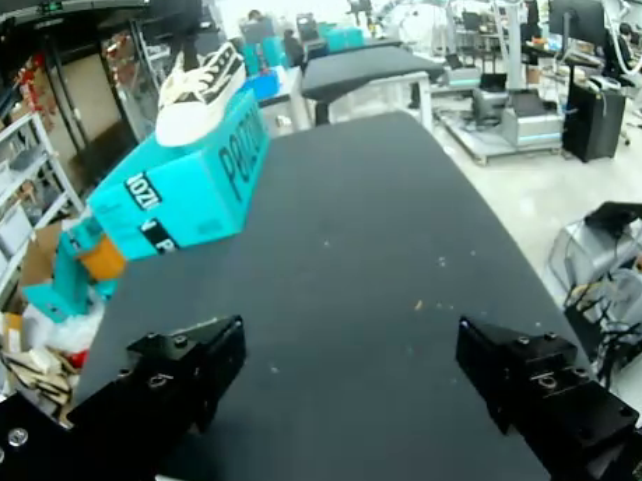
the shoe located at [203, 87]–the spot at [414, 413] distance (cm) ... 48.5
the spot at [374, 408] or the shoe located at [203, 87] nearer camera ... spot at [374, 408]
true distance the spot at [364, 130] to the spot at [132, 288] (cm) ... 62.9
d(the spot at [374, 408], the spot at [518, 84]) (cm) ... 227.7
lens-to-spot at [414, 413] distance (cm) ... 22.5
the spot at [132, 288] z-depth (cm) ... 46.0
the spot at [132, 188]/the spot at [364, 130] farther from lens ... spot at [364, 130]
